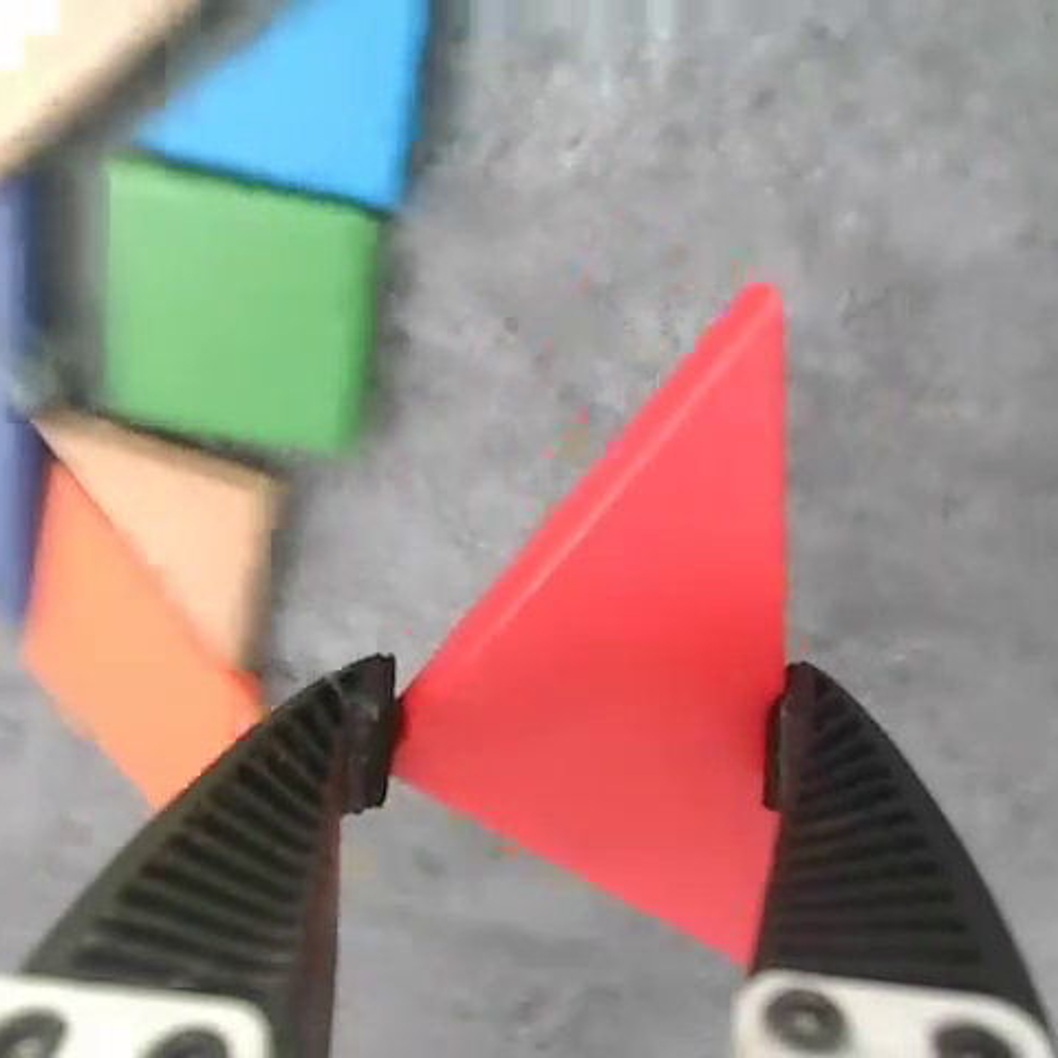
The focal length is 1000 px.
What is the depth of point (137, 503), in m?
0.157
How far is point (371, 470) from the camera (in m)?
0.165
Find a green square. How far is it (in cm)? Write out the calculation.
Pixel: (241, 287)
Edges: (105, 288), (373, 329)
Apparent span = √((373 − 105)² + (329 − 288)²) = 271 px
Physical span ≈ 3.8 cm
Distance = focal length × physical span ÷ apparent span = 1000 × 3.8 ÷ 271 = 14.0 cm
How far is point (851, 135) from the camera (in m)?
0.146
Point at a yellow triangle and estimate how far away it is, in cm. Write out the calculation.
Pixel: (197, 512)
Edges: (133, 545), (235, 463)
Apparent span = √((235 − 133)² + (545 − 463)²) = 131 px
Physical span ≈ 2.1 cm
Distance = focal length × physical span ÷ apparent span = 1000 × 2.1 ÷ 131 = 16.0 cm
